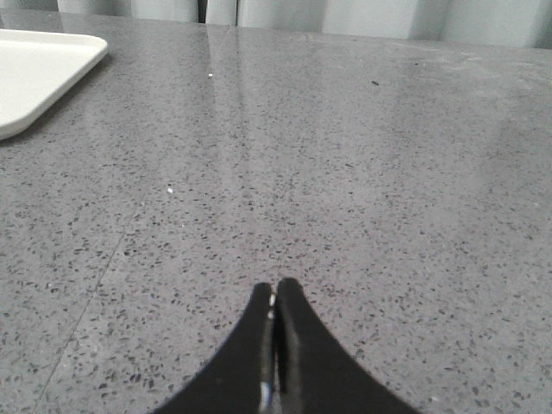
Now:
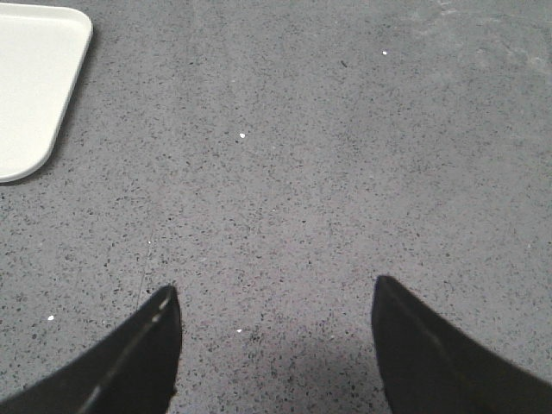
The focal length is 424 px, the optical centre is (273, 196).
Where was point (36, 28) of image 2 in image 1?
[49, 51]
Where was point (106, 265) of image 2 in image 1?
[71, 223]
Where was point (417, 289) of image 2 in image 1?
[536, 264]
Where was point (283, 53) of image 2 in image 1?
[308, 75]
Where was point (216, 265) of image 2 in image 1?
[231, 229]
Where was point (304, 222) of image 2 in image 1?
[350, 193]
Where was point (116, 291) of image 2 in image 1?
[77, 251]
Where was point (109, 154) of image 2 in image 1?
[102, 131]
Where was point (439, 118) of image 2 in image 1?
[497, 119]
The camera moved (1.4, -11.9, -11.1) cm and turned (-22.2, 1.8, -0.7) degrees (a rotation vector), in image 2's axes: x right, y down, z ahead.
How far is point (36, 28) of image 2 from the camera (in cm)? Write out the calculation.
In image 1: (49, 51)
Lens distortion: small
Without the rotation = (49, 51) rotated by (22.2, -1.8, 0.7) degrees = (-27, -184)
Shift in y = -184 - 28 = -212 px
Pixels from centre = -184 - 196 = -380 px
Depth = (focal length × move down - pixels from centre × move ahead) / shift = (424 × (-11.9) - (-380) × (-11.1)) / (-212) = (-5045.6 - 4218) / (-212) = -9263.6 / (-212) = 43.7 cm
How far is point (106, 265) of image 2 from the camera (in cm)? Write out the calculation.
In image 1: (71, 223)
Lens distortion: small
Without the rotation = (71, 223) rotated by (22.2, -1.8, 0.7) degrees = (43, 50)
Shift in y = 50 - 265 = -215 px
Pixels from centre = 50 - 196 = -146 px
Depth = (focal length × move down - pixels from centre × move ahead) / shift = (424 × (-11.9) - (-146) × (-11.1)) / (-215) = (-5045.6 - 1620.6) / (-215) = -6666.2 / (-215) = 31.0 cm
